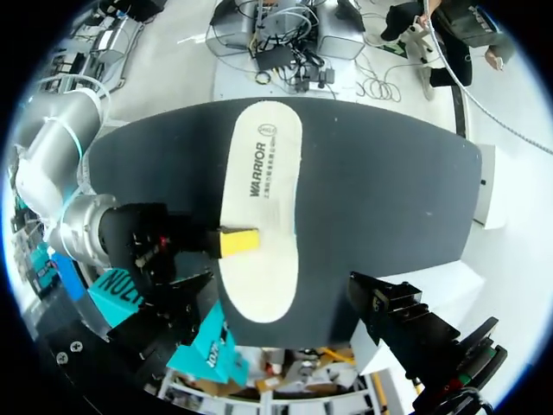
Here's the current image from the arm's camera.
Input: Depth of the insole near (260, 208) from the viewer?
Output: 7 inches
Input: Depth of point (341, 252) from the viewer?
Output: 14 inches
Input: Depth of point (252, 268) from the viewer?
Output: 7 inches
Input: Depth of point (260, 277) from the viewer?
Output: 7 inches
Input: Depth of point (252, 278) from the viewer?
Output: 7 inches
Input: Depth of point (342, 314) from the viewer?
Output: 17 inches
